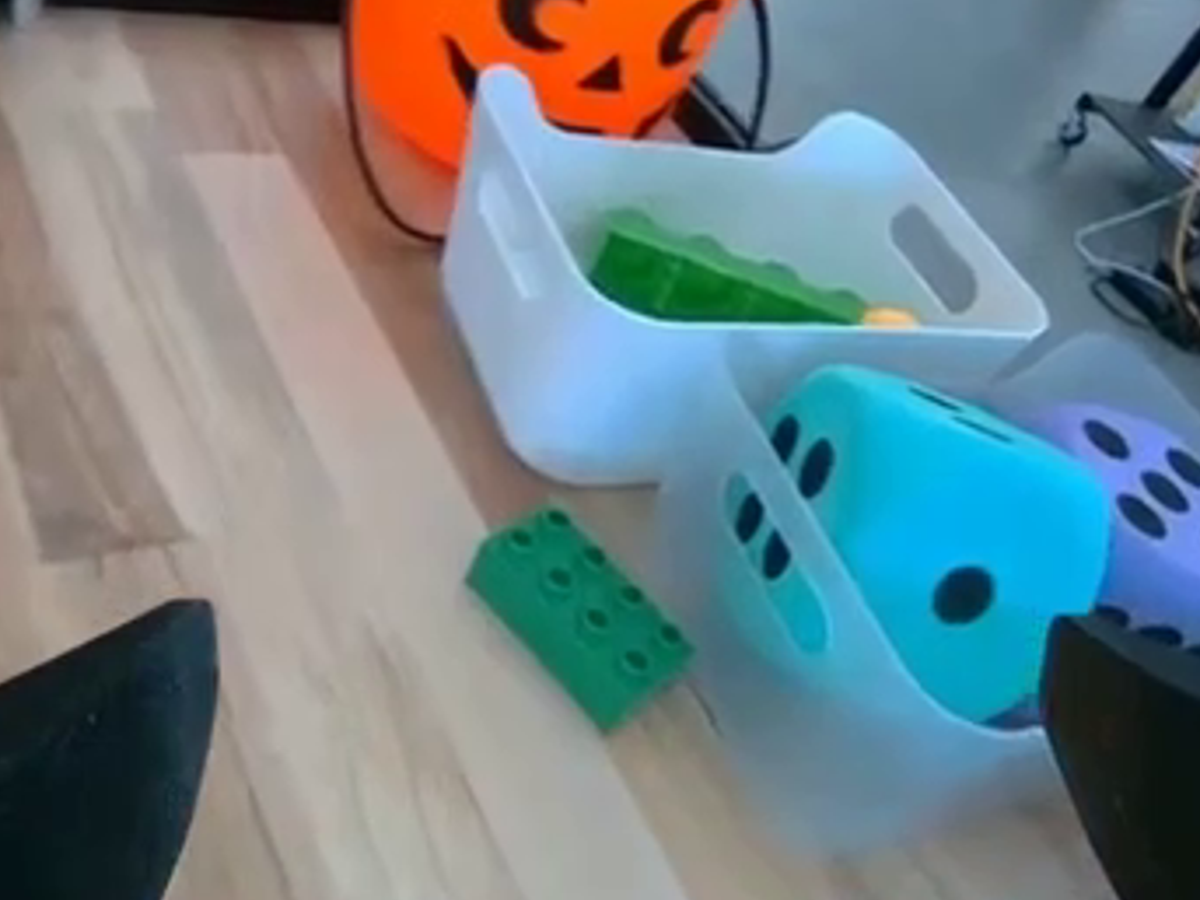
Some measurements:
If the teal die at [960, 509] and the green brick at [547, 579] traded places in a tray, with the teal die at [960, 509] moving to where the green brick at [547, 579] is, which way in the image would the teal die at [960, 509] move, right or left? left
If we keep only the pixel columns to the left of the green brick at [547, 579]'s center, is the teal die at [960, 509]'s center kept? no
